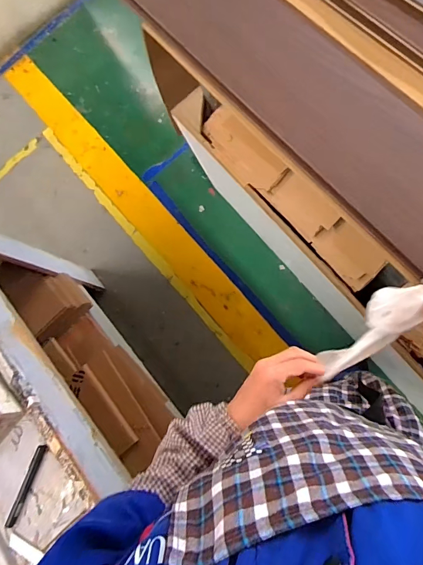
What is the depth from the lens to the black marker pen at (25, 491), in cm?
63.6
